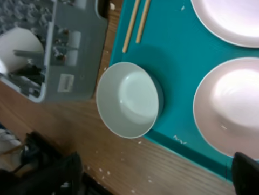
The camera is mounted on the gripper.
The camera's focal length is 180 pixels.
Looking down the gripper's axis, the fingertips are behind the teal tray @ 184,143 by 16 cm.
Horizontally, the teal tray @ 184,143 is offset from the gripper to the right.
